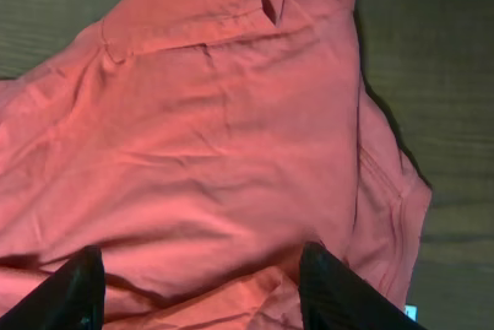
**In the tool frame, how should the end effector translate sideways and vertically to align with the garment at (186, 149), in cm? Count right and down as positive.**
(-1.1, 7.4)

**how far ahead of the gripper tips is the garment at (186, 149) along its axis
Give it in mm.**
209

